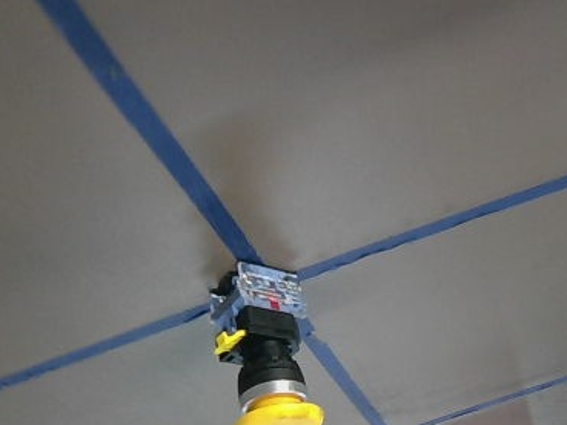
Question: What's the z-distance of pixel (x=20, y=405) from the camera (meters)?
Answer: Roughly 0.408 m.

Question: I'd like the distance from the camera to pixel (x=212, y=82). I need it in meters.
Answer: Roughly 0.247 m.

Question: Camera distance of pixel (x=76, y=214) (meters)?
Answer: Roughly 0.290 m.

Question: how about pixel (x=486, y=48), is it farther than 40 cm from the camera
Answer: No.

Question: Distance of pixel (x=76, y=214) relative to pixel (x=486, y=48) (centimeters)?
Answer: Roughly 16.7 cm.

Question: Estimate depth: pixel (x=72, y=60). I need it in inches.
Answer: Roughly 9.2 in.

